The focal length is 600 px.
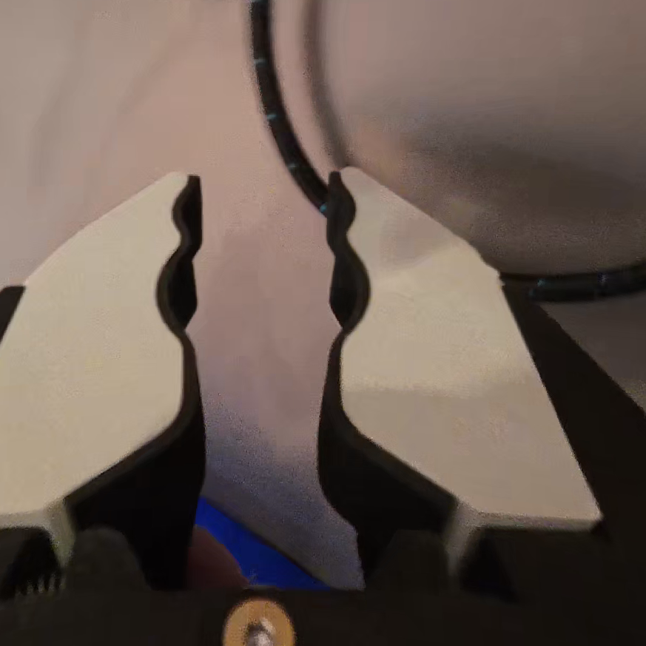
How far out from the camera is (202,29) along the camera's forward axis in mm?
160

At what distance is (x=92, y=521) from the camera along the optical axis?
69 mm

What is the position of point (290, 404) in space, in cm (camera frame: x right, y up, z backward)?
(-1.3, -2.6, -21.6)

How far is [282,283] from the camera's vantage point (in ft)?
0.632

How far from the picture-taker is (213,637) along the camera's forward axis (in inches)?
2.12

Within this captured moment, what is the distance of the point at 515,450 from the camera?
7.4 cm

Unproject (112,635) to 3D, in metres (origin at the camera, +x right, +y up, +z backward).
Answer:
(-0.018, -0.025, -0.053)

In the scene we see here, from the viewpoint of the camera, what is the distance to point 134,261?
9.5 centimetres

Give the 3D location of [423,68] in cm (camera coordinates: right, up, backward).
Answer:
(2.5, 6.4, -14.3)

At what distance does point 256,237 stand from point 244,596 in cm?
14.3

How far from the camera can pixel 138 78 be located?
17.7 centimetres

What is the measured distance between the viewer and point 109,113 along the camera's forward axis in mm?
188

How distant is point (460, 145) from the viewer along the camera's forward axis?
0.488 ft
